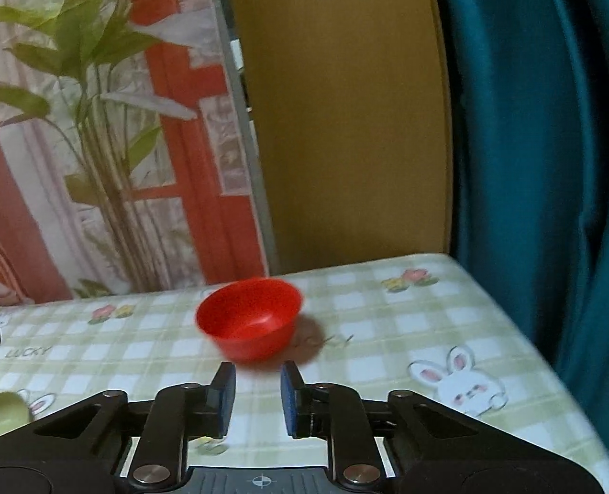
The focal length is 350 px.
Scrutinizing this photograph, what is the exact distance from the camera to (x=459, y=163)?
499mm

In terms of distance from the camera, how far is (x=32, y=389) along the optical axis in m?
0.323

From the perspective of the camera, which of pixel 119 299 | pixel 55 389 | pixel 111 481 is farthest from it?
pixel 119 299

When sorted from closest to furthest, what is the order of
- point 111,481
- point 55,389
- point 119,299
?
point 111,481 < point 55,389 < point 119,299

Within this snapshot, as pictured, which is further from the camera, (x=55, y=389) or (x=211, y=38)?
(x=211, y=38)

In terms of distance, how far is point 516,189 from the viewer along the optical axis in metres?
0.399

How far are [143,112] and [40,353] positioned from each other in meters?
0.377

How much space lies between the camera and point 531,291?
16.13 inches

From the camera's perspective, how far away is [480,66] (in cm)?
38.0

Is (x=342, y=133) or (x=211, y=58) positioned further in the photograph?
(x=342, y=133)

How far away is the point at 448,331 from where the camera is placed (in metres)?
0.369

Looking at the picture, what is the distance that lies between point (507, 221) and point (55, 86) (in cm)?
66.2

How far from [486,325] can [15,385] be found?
1.941 ft

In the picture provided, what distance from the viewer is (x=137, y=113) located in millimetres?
445

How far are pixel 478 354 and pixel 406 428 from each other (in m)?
0.311

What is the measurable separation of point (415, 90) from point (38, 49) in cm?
55.2

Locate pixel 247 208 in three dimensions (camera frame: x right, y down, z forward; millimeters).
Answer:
(-83, -57, 520)

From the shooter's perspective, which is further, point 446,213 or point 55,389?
point 446,213

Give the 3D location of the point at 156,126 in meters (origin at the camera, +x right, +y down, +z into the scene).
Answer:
(-0.202, -0.177, 0.459)

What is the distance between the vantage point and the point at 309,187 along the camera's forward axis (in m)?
0.531

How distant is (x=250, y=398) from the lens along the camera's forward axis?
12.29 inches

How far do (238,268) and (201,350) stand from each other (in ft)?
0.637

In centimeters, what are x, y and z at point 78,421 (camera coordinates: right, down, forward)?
(-5.3, 4.1, 6.5)
